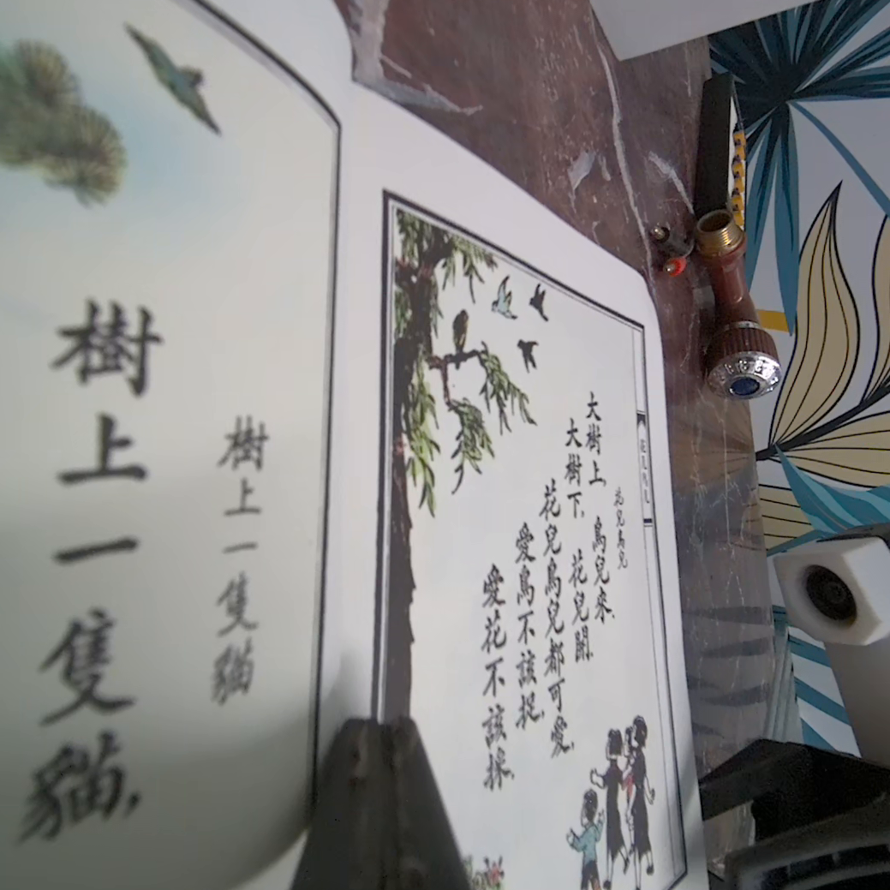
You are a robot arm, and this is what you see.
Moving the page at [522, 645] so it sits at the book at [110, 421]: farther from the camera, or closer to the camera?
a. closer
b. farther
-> a
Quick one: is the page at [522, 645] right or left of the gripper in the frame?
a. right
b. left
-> a
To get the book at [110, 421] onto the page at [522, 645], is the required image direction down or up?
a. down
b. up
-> a
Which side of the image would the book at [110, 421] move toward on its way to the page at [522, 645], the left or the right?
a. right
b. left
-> a
